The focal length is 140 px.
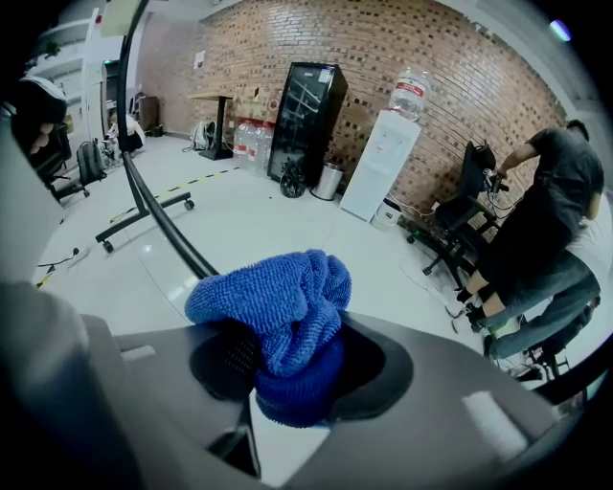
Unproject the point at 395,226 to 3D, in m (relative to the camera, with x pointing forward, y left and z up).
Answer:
(1.222, -0.864, 0.138)

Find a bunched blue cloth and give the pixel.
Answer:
[288, 310]

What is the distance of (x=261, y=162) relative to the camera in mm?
1151

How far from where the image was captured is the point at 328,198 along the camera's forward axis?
1.179m

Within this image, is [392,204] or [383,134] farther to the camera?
[392,204]

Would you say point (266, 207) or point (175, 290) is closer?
point (175, 290)

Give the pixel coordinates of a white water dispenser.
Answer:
(381, 162)

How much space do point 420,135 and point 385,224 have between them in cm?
82.6

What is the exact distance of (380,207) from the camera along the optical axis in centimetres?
99.2

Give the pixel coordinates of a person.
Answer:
[550,219]

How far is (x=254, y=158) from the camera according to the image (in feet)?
3.670

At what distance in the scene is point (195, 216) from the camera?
2.120 feet

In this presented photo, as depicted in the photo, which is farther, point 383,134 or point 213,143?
point 213,143

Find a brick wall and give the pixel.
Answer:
(383,47)

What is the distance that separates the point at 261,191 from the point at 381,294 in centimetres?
98.1

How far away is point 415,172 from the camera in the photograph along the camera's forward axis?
1.001 meters

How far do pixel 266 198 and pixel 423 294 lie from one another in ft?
3.814

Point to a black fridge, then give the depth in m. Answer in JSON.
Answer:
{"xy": [306, 121], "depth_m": 0.834}

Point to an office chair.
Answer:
[459, 225]

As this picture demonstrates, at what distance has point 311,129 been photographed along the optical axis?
0.856m

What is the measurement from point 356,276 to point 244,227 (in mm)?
597

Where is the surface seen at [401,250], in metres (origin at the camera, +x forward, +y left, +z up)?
(0.951, -0.732, -0.068)

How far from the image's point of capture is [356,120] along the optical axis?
3.190 ft
